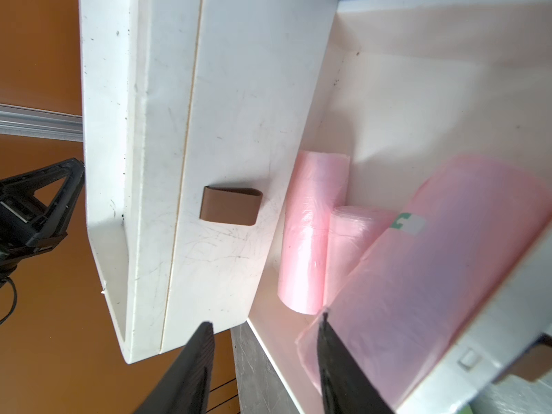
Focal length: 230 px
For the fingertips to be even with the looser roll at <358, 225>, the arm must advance 2.7 inches.
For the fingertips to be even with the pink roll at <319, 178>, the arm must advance 4.2 inches.
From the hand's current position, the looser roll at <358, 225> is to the right.
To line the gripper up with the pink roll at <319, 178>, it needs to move 1.7 inches to the right.
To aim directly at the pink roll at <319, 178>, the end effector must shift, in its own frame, up.
